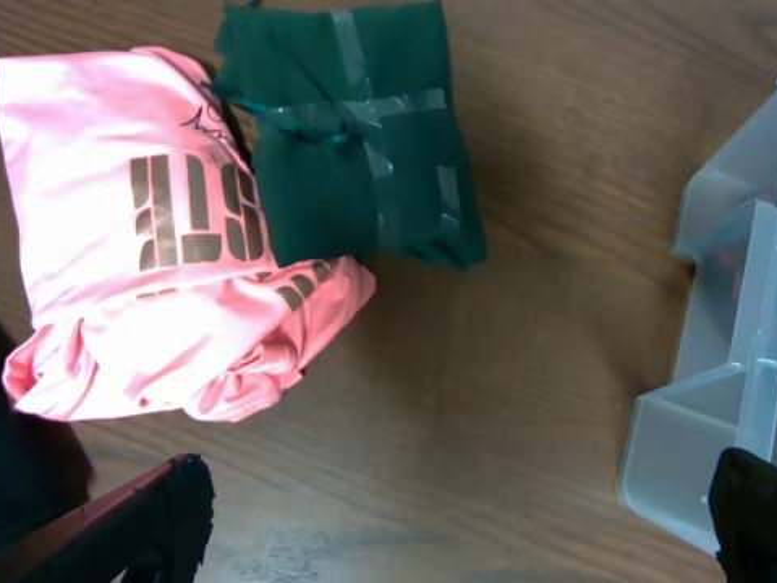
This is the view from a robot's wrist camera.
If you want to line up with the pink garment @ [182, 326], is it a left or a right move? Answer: left
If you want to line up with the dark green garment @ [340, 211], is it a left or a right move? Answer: left
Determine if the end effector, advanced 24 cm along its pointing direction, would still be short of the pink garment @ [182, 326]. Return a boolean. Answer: False
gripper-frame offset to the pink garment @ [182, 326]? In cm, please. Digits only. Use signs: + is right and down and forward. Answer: [-13.4, 5.8, 15.7]
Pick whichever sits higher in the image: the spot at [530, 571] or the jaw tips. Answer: The jaw tips
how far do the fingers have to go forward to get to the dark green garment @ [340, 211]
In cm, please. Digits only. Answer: 19.8
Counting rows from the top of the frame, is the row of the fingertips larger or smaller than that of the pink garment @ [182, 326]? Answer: Larger
